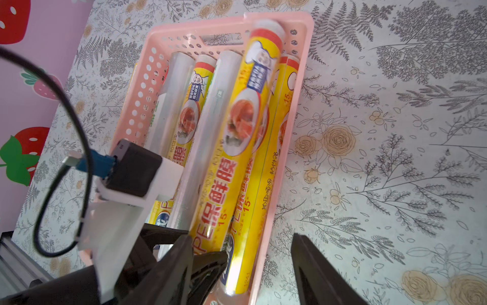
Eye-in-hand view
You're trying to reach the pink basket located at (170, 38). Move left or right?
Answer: Left
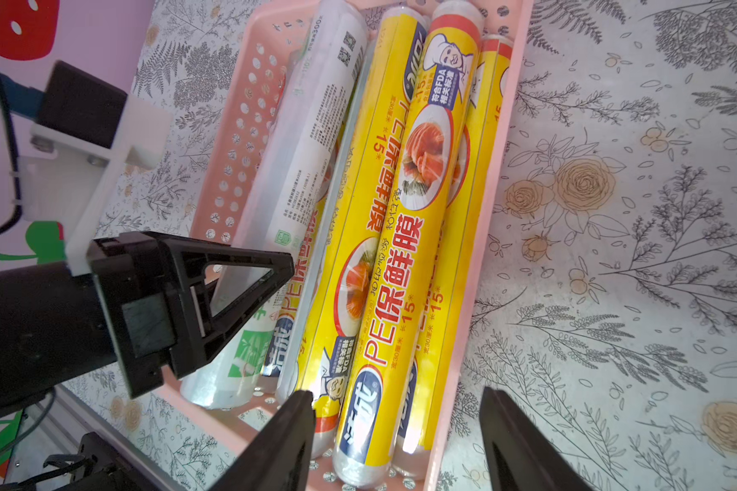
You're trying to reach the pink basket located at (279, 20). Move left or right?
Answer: Left
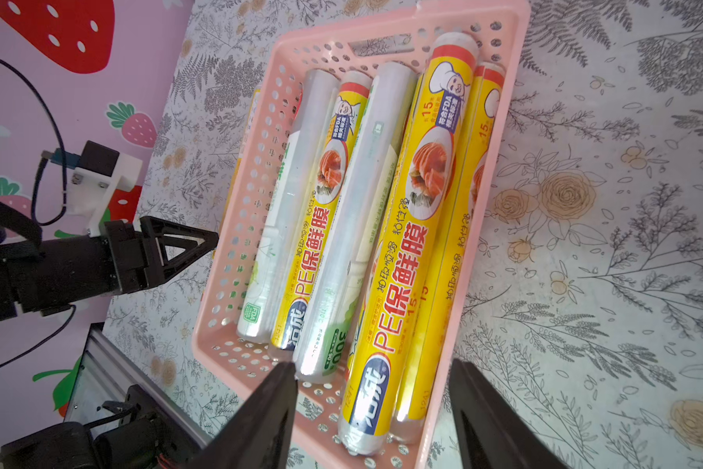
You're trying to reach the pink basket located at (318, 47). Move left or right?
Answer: Left
